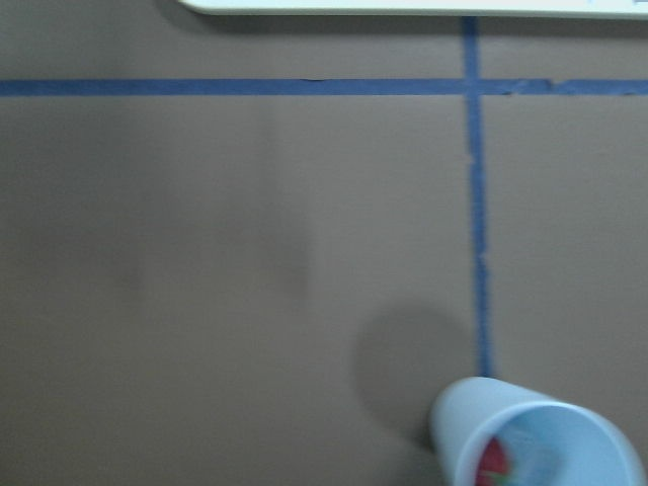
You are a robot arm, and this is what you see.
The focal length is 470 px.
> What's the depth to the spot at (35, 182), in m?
It's about 0.279 metres away.
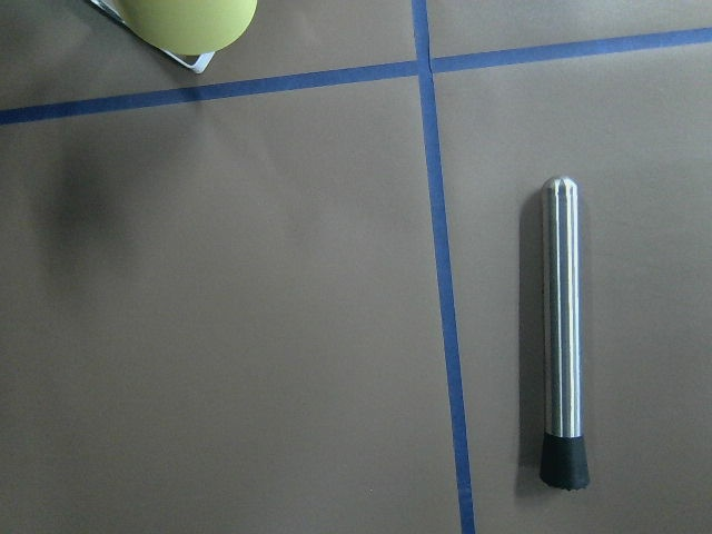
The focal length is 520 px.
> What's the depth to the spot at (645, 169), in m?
It's about 0.351 metres away.
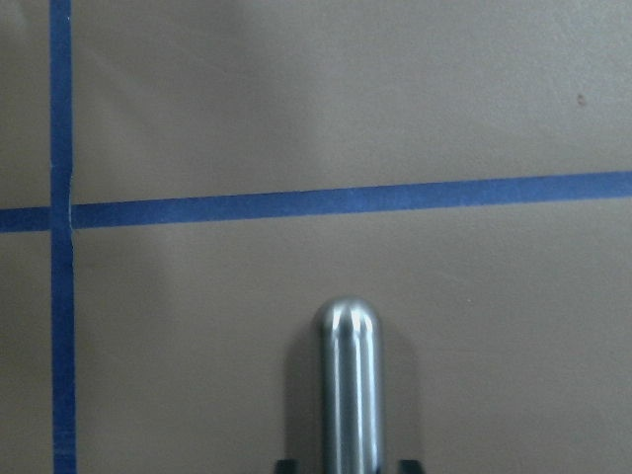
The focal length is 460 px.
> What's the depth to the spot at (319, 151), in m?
It's about 0.179 metres away.
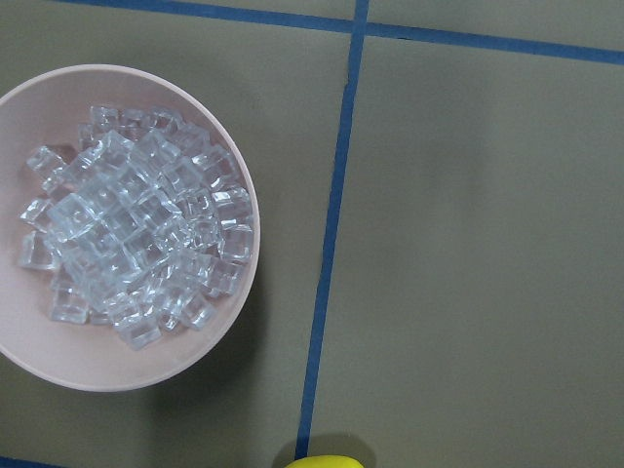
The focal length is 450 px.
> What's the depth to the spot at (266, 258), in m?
It's about 0.371 metres away.
